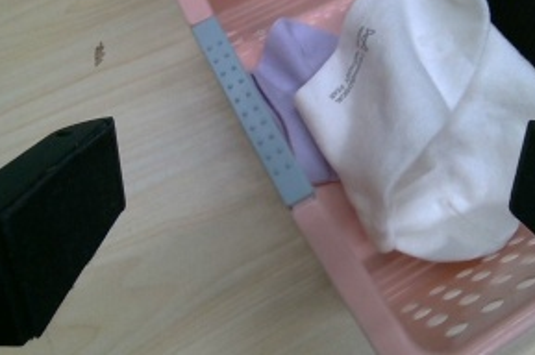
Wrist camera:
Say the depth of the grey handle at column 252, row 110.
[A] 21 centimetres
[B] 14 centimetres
[B] 14 centimetres
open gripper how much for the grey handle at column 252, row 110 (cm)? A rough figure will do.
1 centimetre
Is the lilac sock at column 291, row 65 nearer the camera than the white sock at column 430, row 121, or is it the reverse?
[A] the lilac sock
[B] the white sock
[B] the white sock
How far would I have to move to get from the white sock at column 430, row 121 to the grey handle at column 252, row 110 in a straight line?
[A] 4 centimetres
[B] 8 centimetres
[B] 8 centimetres
